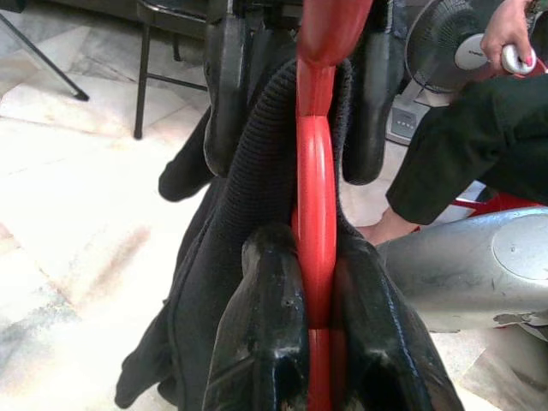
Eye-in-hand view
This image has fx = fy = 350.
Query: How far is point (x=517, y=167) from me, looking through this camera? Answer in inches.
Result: about 23.7 in
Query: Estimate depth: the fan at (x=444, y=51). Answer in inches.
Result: about 43.4 in
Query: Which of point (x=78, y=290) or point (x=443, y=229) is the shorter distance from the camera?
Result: point (x=443, y=229)
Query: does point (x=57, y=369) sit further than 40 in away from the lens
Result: no
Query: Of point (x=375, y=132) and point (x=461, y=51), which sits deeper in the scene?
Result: point (x=461, y=51)
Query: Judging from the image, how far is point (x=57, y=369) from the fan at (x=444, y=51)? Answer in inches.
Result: about 52.9 in
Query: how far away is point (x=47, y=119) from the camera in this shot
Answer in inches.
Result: about 40.3 in
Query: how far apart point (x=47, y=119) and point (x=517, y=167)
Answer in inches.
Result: about 47.1 in
